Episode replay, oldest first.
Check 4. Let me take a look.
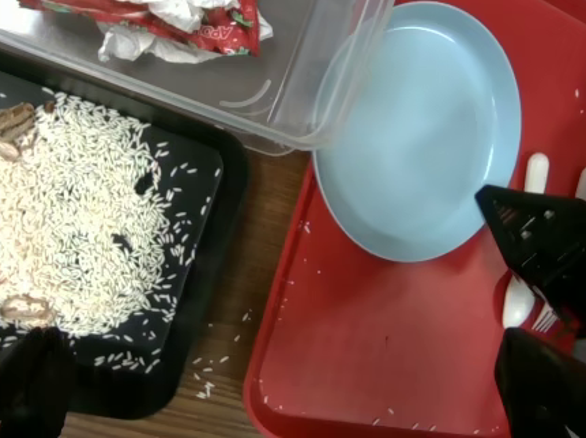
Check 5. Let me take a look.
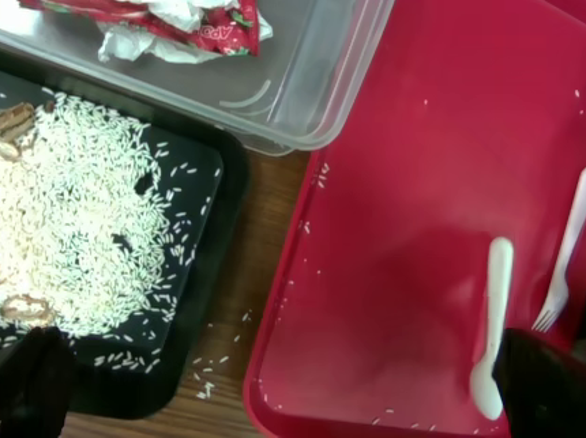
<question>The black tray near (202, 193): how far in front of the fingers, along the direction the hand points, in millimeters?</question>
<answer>200</answer>
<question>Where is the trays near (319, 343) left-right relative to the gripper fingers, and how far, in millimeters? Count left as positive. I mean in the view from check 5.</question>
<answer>-26</answer>
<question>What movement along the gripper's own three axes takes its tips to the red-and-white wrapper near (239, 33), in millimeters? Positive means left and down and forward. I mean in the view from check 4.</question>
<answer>(30, -41, 220)</answer>
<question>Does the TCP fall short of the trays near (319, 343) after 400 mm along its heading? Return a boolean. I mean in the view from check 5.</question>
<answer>false</answer>
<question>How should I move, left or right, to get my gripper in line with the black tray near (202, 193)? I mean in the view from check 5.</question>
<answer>left</answer>
